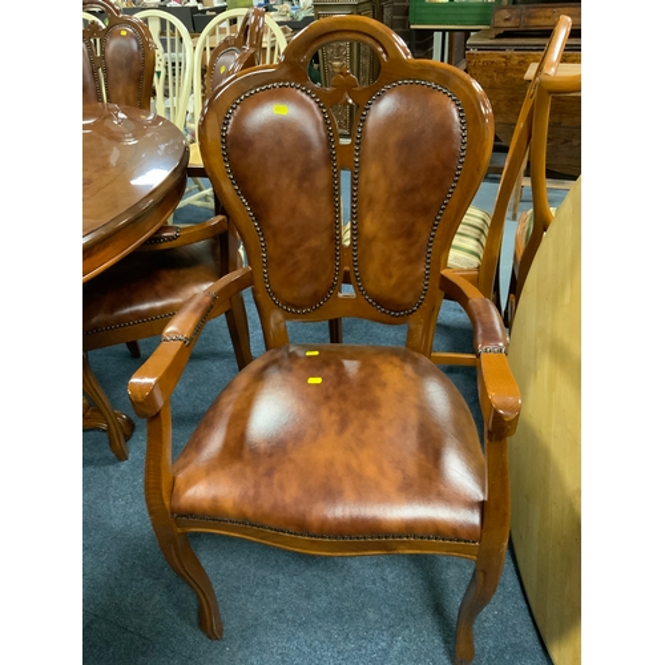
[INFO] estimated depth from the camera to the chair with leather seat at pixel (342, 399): 167 cm.
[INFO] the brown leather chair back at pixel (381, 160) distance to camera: 169 cm.
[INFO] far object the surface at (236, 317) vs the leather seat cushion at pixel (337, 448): The surface at (236, 317).
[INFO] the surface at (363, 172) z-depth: 171 cm.
